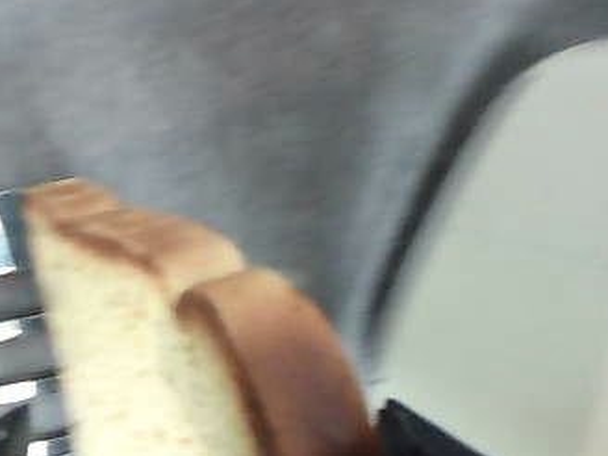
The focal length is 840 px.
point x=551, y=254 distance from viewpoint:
20.0 centimeters
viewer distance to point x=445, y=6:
26.8 centimeters
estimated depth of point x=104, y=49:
23.6 centimeters
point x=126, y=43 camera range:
23.8 centimeters
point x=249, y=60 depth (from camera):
25.0 centimeters
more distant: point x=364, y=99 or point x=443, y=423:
Point x=364, y=99
